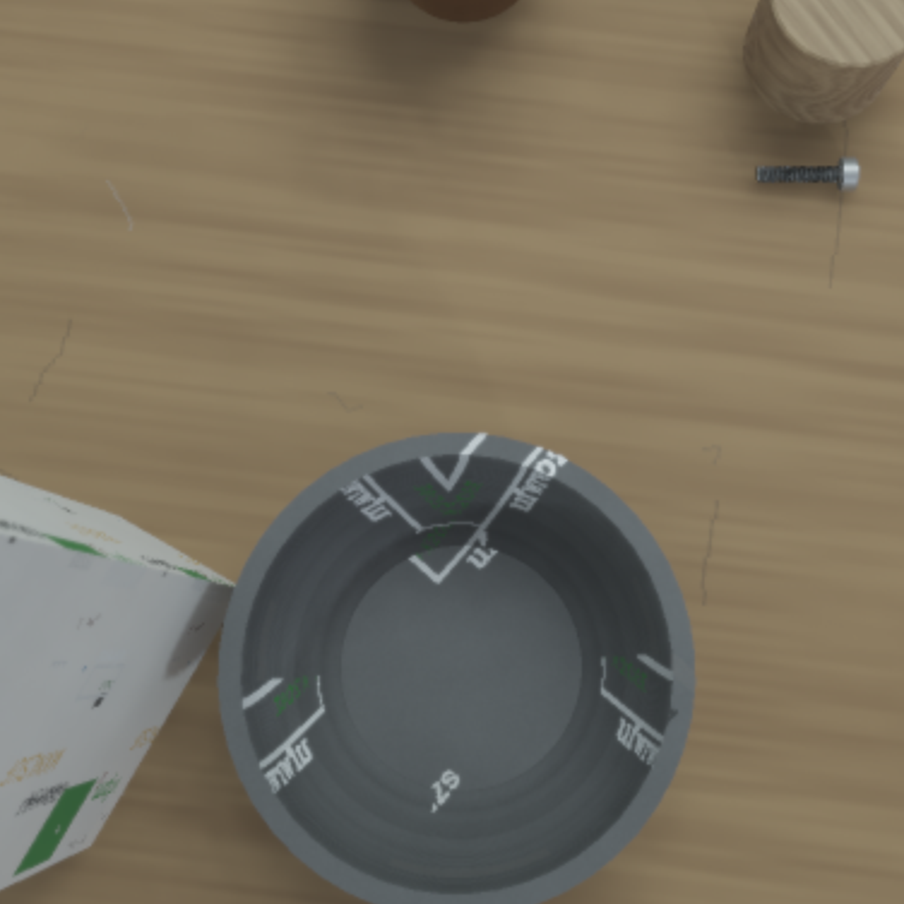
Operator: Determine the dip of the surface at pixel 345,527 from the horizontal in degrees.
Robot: 66
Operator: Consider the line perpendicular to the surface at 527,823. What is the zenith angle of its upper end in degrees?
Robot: 59
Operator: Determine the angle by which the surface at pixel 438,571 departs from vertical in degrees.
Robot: 90
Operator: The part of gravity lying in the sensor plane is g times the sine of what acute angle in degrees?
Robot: 8
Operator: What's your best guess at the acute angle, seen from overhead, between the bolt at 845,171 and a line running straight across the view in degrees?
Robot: 0
